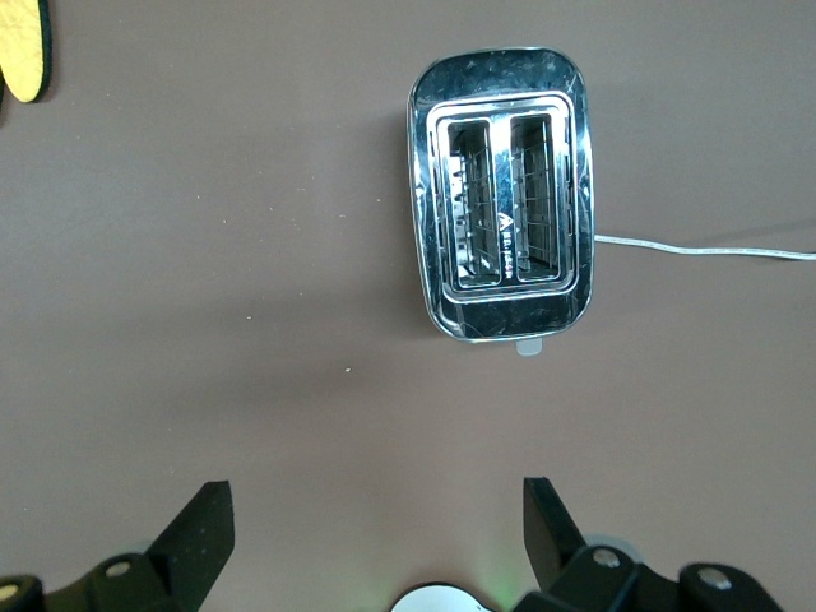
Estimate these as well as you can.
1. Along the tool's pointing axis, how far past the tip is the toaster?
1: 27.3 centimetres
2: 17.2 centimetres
1
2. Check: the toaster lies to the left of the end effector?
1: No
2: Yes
1
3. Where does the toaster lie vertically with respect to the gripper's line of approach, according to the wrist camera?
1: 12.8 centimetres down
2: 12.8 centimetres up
2
